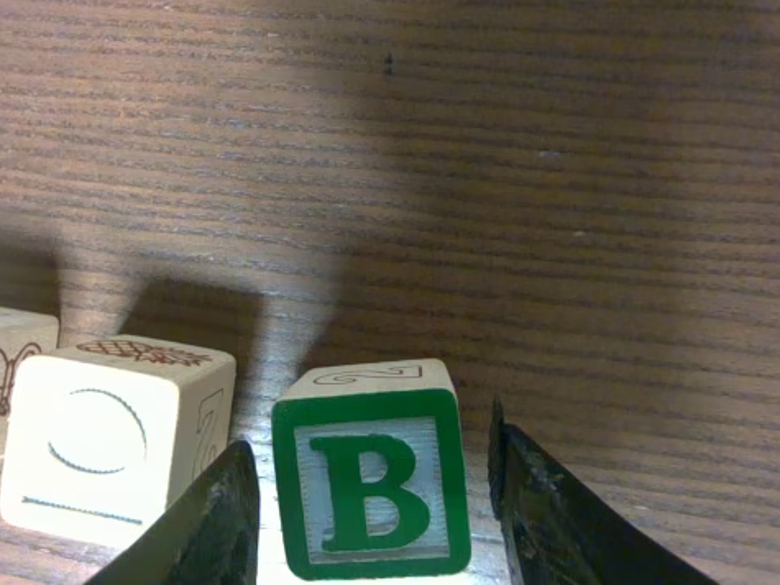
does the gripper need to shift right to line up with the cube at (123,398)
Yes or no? No
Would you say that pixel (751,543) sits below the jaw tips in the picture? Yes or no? Yes
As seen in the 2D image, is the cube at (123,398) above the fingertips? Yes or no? Yes
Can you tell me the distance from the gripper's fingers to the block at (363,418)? About 0.7 in
